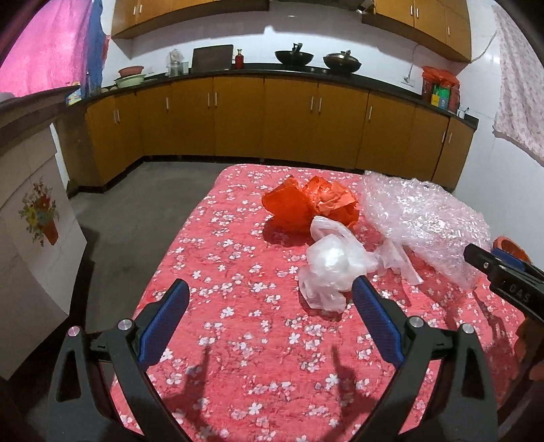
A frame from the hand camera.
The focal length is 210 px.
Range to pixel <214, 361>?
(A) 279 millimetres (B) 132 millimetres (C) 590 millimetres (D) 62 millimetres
(B) 132 millimetres

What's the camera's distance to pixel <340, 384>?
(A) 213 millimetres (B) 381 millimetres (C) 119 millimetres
(C) 119 millimetres

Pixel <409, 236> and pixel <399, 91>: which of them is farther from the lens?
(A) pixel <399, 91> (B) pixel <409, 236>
(A) pixel <399, 91>

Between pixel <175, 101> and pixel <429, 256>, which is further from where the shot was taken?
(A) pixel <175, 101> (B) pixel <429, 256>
(A) pixel <175, 101>

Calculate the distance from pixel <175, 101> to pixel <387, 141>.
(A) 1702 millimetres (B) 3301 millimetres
(A) 1702 millimetres

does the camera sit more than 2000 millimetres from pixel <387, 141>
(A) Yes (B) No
(B) No

